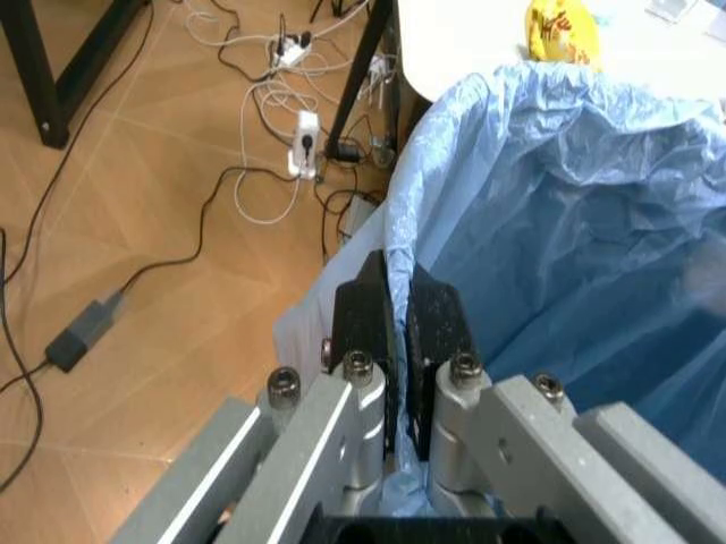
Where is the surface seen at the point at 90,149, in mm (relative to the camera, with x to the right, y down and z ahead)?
(-804, -274, 1069)

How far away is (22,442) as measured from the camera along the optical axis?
0.713m

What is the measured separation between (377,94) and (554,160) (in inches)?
61.15

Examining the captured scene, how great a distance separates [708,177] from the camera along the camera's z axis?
0.571 feet

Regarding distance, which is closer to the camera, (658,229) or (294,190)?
(658,229)

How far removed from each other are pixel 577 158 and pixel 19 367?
1.039 metres

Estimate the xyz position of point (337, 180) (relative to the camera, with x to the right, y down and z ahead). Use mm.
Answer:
(-89, -252, 1337)

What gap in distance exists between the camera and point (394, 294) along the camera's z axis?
0.388ft

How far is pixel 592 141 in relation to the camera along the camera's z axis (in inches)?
6.84

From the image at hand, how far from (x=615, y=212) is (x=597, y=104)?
0.049 meters

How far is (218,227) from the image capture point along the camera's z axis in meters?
1.085

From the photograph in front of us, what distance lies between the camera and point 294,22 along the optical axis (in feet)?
5.786

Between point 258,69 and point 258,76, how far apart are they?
3.7 centimetres

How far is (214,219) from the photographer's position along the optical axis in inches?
43.04

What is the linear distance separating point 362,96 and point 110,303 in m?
1.145

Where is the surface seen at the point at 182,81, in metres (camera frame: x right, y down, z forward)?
(-0.657, -0.525, 1.325)

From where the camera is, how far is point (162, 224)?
1029mm

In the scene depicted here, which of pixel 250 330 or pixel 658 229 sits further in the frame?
pixel 250 330

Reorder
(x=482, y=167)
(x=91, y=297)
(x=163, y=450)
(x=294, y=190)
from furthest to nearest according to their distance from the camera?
(x=294, y=190) → (x=91, y=297) → (x=163, y=450) → (x=482, y=167)

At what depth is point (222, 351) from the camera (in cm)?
91.9

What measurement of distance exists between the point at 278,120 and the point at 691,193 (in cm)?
136.5

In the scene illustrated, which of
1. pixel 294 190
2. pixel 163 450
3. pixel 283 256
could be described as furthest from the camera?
pixel 294 190

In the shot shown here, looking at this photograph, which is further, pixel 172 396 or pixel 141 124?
pixel 141 124
